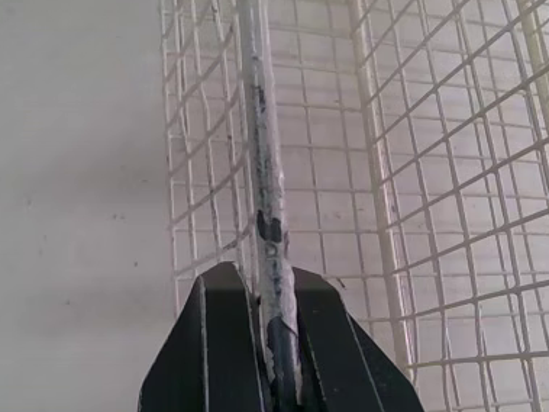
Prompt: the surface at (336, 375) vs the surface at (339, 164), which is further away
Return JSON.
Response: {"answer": "surface at (339, 164)"}

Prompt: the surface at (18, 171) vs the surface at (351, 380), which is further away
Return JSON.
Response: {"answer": "surface at (18, 171)"}

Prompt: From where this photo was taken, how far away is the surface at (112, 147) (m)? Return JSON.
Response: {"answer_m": 0.182}

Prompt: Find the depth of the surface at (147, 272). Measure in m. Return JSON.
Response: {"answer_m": 0.175}

